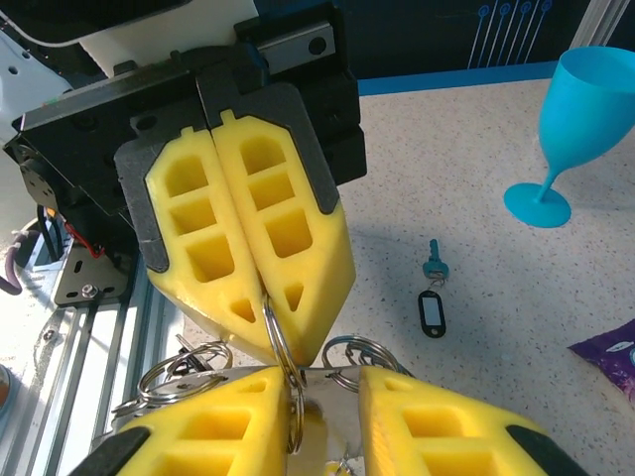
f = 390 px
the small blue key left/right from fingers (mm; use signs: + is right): +116
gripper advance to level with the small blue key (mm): 276
